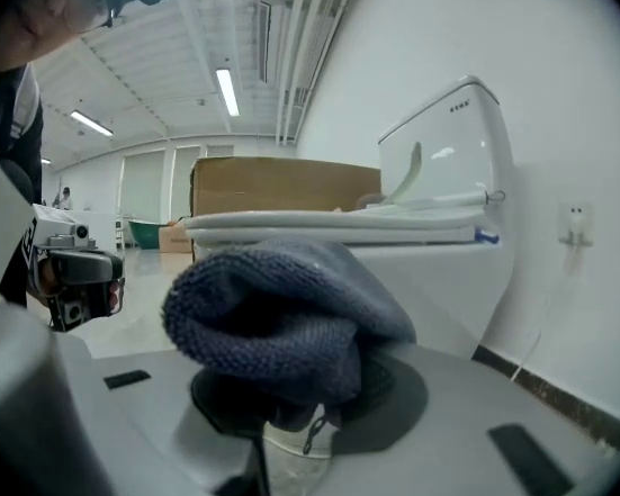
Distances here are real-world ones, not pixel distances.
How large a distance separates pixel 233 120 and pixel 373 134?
11.852ft

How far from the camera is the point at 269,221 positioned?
120mm

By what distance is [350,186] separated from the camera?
23.28 inches

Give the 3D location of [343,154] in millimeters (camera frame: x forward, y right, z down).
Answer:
(1242, 267, -746)

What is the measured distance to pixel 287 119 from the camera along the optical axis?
267.8 centimetres

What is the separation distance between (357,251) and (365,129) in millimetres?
1113

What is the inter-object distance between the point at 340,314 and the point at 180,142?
5.16 metres

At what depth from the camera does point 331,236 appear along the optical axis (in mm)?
125

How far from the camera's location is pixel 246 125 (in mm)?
3222

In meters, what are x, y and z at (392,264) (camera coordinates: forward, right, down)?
(0.133, 0.068, 0.014)

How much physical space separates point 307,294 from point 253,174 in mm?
553

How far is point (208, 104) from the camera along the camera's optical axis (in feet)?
7.67

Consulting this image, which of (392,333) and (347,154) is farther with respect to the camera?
(347,154)

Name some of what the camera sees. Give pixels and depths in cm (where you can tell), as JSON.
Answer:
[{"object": "toilet", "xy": [397, 243], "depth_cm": 14.1}, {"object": "dark blue cloth", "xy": [275, 310]}]

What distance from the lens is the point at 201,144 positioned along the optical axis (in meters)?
3.31

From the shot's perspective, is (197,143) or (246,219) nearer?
(246,219)

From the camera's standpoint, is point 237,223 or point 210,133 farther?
point 210,133

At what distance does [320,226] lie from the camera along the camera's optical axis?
4.85 inches
